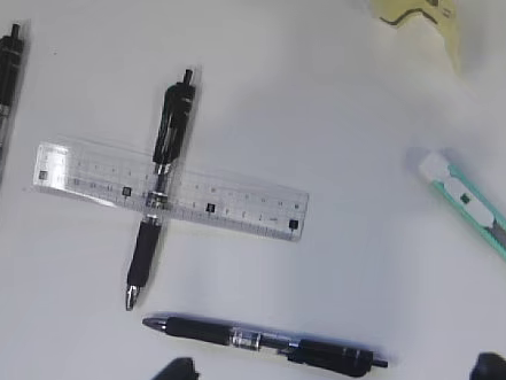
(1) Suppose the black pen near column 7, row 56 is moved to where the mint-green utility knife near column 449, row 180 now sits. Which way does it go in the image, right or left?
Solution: right
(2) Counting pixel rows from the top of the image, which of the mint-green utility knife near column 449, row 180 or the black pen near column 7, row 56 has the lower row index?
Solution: the black pen
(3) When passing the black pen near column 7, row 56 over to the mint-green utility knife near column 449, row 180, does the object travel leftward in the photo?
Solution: no
